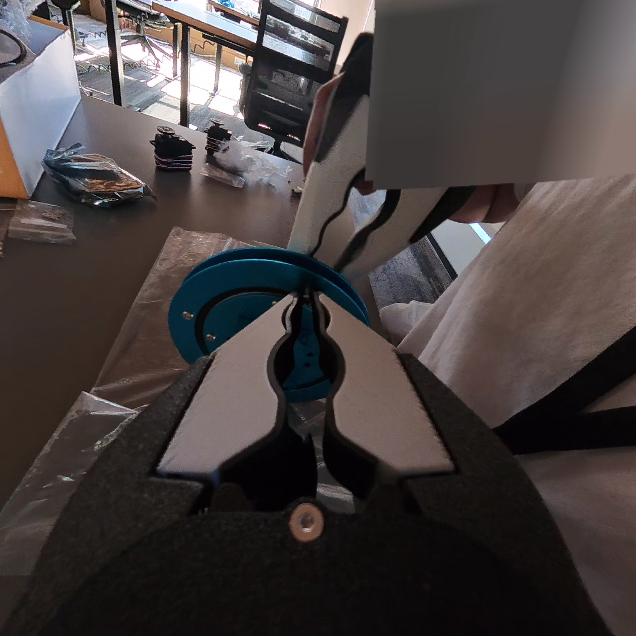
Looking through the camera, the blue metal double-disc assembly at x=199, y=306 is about 161 mm away.
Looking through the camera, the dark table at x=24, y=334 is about 200 mm away.
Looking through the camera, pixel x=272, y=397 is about 79 mm away.
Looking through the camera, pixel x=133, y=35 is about 3433 mm away.
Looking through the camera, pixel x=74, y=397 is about 184 mm away.
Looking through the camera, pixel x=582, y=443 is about 167 mm away.
